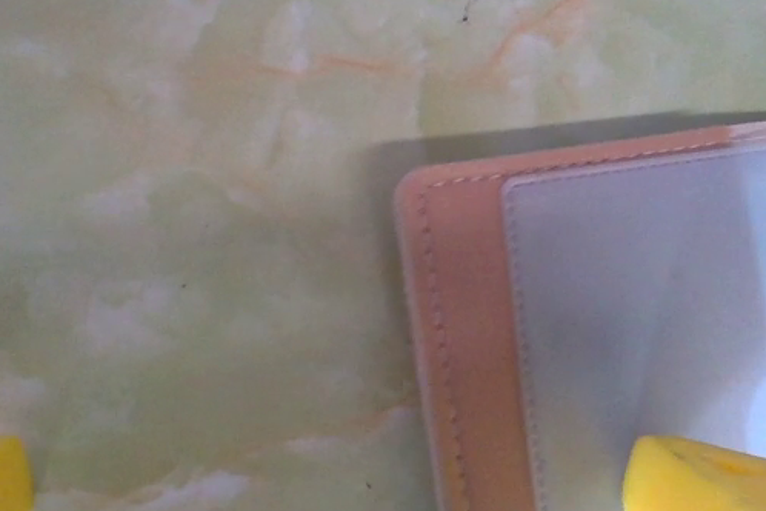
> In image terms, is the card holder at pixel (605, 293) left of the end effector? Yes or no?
no
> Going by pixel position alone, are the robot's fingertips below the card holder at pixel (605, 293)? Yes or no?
yes
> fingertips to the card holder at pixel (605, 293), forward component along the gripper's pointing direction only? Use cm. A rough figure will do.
approx. 2 cm
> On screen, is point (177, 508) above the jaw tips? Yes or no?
no
